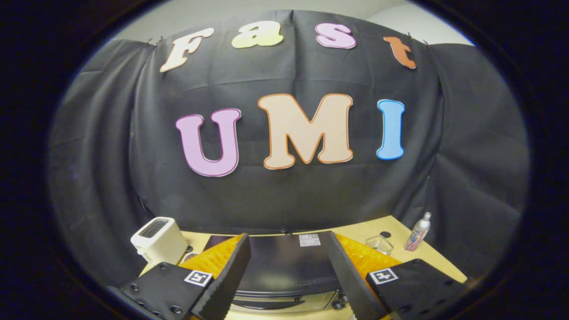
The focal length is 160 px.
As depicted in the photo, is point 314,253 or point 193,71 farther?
point 193,71

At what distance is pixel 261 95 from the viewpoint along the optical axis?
1.854ft

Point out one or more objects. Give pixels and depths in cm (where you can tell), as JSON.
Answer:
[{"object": "small wire basket", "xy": [380, 244]}, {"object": "spray bottle", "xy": [417, 231], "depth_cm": 37.4}, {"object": "pale sticker", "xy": [309, 240], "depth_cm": 35.2}, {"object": "oven", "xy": [289, 274], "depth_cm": 24.0}, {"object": "white toaster", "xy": [159, 239]}, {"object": "curved handle", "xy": [269, 304]}]

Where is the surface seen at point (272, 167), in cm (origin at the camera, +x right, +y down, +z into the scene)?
(-4.4, 3.1, 61.7)

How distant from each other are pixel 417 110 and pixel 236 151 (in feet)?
2.878

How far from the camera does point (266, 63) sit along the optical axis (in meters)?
0.536

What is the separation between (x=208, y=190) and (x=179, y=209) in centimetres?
22.4

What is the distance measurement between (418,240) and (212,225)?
34.54 inches

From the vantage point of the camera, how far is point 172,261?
36.4 cm

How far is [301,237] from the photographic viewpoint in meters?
0.364

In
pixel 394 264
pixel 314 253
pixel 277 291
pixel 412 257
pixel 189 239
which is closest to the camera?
pixel 394 264

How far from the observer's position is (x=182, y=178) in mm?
625

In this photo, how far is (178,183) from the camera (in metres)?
0.628

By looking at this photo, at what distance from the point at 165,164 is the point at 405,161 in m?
1.121

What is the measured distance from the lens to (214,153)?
0.610 meters

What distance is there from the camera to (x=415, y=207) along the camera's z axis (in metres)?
0.704

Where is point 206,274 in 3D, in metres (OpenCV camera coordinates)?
(-0.044, 0.069, 0.059)

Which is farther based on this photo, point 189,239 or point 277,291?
point 189,239
